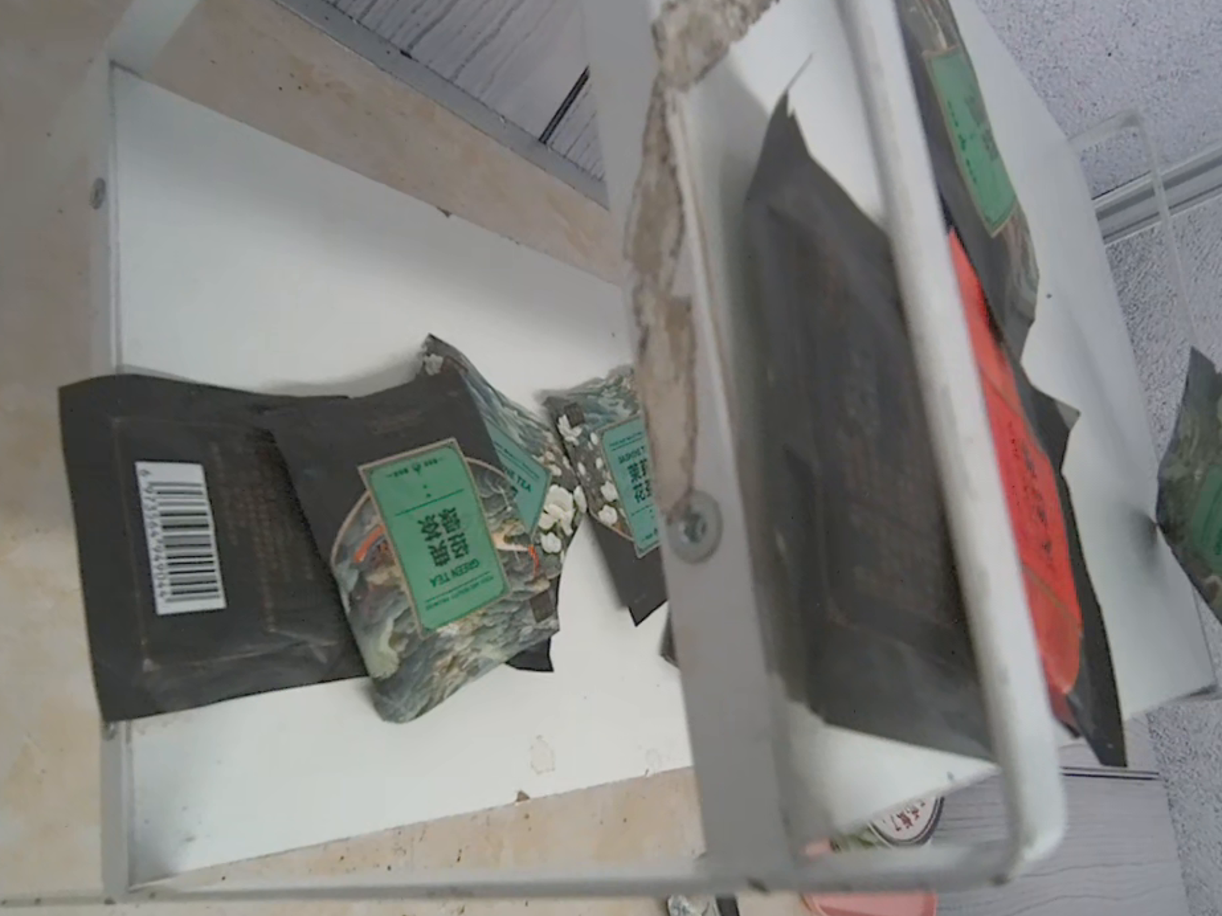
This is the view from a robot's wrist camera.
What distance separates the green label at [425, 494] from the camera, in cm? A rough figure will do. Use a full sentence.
The depth of the green label at [425, 494] is 27 centimeters.

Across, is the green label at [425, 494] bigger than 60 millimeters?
Nope

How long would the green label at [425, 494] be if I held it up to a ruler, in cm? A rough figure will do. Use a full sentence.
The longest visible dimension of the green label at [425, 494] is 5 centimeters.

